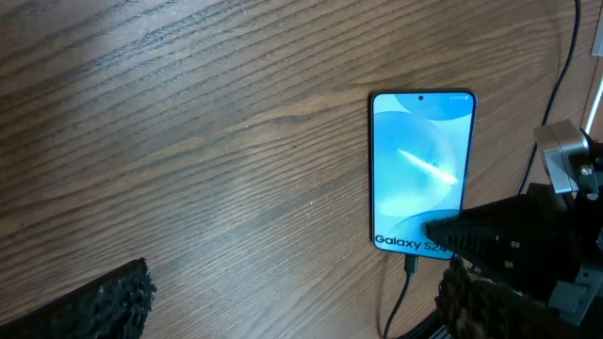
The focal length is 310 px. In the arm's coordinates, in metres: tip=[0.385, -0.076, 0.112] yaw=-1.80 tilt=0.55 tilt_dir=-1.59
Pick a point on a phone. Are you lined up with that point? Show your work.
Phone: pixel (421, 119)
Where the gripper would land: (202, 165)
Error right in the image ≈ 0.162 m
Error up in the image ≈ 0.021 m
Image right, in the arm's axes = (cos(yaw), sin(yaw)) = (cos(-1.80), sin(-1.80)) = (-0.227, -0.974)
Image up, in the arm's axes = (-sin(yaw), cos(yaw)) = (0.974, -0.227)
Move = error right · image right + error up · image up = 0.162 · (-0.227, -0.974) + 0.021 · (0.974, -0.227) = (-0.016, -0.163) m
Target = tip + move = (0.385, -0.076) + (-0.016, -0.163) = (0.369, -0.239) m
Length of the move = √((-0.016)² + (-0.163)²) = 0.164 m
Lined up (within 0.02 m)? 0.164 ≥ 0.02, so no
